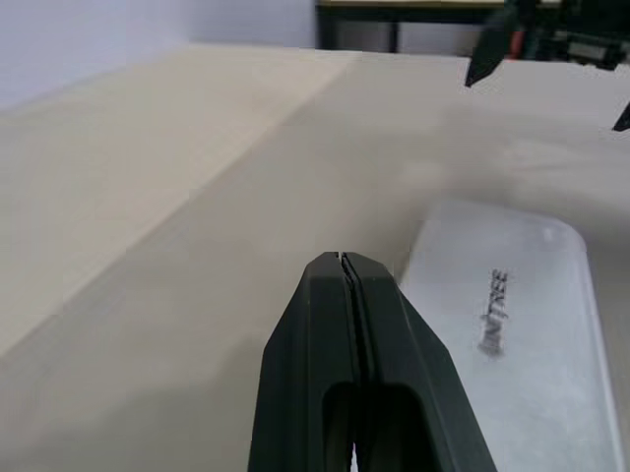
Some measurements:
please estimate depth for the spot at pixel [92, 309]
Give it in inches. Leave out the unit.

9.1

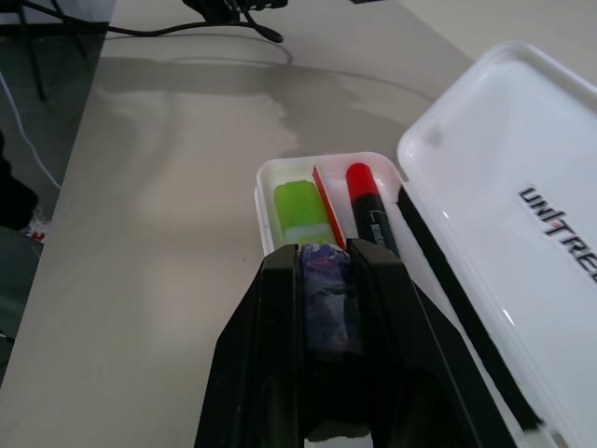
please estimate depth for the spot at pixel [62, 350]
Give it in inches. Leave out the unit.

6.4

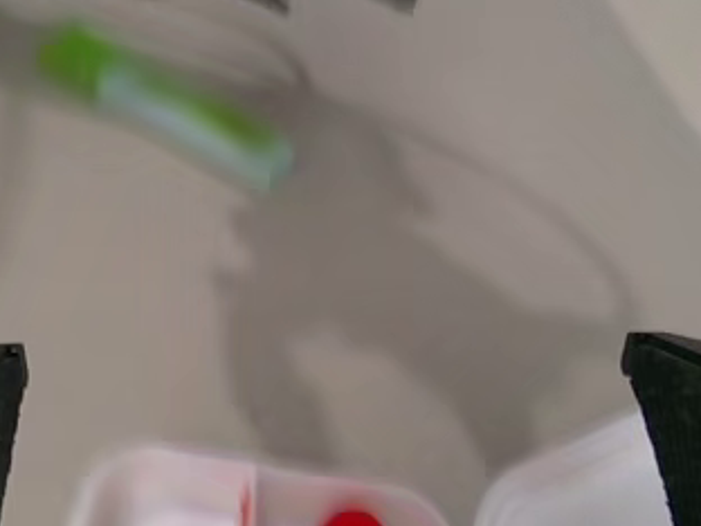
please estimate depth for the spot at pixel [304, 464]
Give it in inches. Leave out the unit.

9.3

